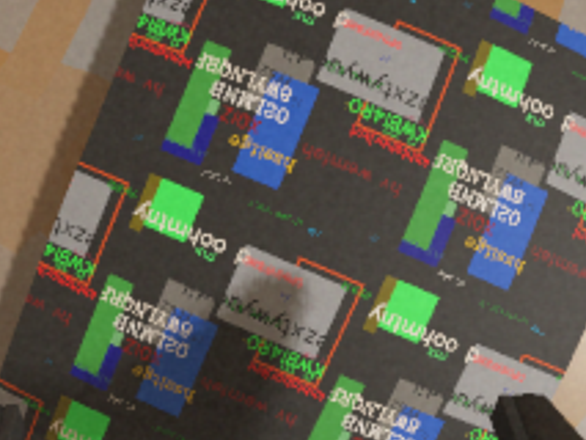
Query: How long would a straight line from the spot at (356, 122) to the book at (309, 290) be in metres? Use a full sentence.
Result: The real-world distance between the spot at (356, 122) and the book at (309, 290) is approximately 0.047 m.
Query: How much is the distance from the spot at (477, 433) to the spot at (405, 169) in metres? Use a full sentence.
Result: As the crow flies, the spot at (477, 433) to the spot at (405, 169) is 0.078 m.
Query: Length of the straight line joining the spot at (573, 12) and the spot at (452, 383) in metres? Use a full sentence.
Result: Going straight from the spot at (573, 12) to the spot at (452, 383) covers 0.120 m.
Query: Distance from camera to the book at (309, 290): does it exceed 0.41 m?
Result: No
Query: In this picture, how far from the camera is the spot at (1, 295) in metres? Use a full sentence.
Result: The distance between the camera and the spot at (1, 295) comes out to 0.204 m.
